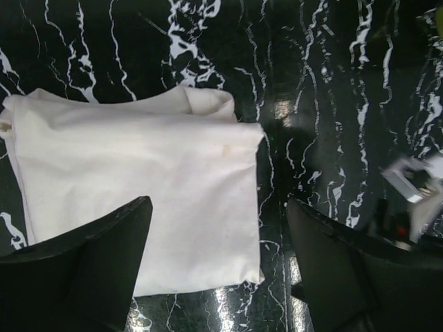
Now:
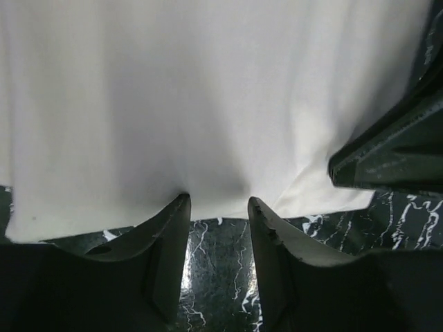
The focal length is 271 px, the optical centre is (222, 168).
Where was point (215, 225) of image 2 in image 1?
hidden
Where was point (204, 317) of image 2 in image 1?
out of view
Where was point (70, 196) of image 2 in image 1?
hidden
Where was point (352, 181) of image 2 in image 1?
moved
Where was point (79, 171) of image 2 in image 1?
hidden
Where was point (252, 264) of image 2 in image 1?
[217, 311]
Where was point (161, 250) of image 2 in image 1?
on the gripper
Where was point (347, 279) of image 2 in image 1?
on the gripper
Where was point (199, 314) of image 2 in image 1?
out of view
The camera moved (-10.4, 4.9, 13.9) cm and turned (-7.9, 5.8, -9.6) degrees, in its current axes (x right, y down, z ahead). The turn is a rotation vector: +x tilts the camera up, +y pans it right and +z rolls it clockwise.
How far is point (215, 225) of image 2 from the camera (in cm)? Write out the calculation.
Same point in image 1: hidden, so can't triangulate
Depth: about 22.0 cm
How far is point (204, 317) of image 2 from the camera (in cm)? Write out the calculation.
Same point in image 1: out of view, so can't triangulate
Depth: about 27.0 cm
